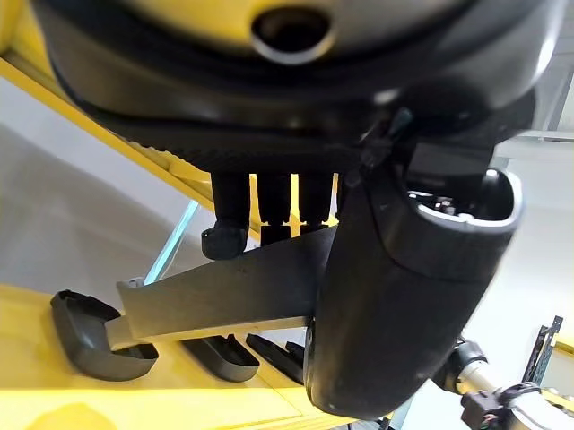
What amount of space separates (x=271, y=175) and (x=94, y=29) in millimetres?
93

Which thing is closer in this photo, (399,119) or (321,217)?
(399,119)

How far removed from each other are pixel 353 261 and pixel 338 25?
0.05m

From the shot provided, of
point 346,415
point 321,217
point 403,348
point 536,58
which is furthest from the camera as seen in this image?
point 321,217

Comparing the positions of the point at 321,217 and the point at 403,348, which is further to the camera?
the point at 321,217

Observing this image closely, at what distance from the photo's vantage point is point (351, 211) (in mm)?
73

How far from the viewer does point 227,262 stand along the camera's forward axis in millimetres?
121

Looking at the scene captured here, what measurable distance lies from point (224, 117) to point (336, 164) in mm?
31

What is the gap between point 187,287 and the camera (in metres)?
0.13

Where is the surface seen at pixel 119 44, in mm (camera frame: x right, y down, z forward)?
(-32, -32, 48)

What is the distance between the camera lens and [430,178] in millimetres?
59

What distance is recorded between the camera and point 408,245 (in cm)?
5.5

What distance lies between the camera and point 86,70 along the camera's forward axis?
0.170ft

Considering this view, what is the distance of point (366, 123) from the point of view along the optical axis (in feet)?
0.20

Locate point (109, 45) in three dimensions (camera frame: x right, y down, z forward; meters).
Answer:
(-0.033, -0.032, 0.048)

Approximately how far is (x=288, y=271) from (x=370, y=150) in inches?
2.34

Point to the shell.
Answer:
[225,291]

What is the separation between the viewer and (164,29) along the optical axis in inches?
1.86
